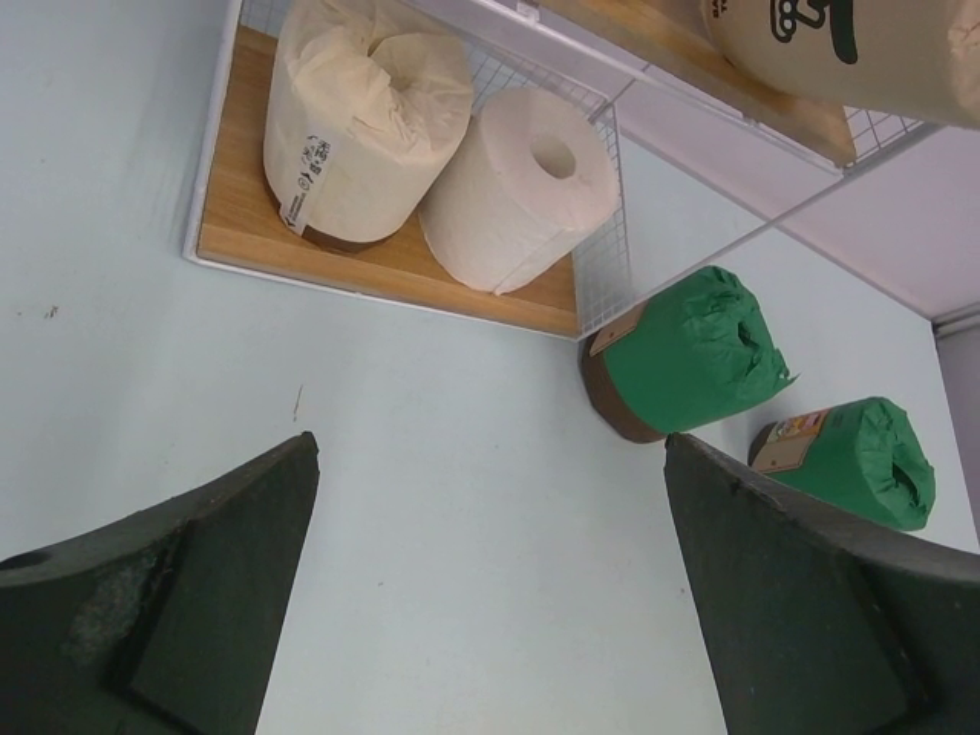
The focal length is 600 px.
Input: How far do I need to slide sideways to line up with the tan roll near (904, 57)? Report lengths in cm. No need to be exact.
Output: right: 14
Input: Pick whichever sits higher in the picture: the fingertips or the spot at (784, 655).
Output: the fingertips
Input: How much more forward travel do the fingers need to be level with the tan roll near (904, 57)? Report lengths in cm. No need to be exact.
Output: 13
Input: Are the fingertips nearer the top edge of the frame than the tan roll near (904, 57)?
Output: no
